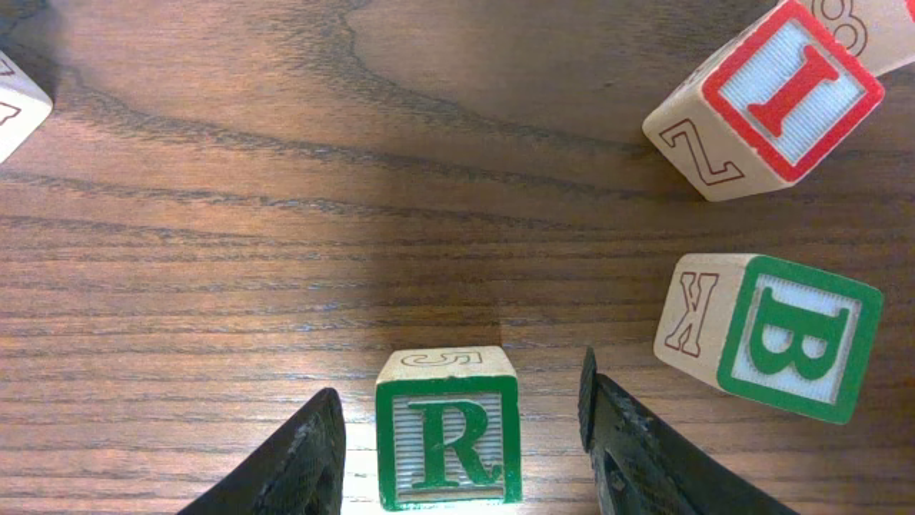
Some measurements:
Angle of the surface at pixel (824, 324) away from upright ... 89 degrees
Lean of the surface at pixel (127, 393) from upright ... 90 degrees
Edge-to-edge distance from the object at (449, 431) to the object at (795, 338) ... 4.1 cm
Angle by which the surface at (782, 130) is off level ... 3 degrees
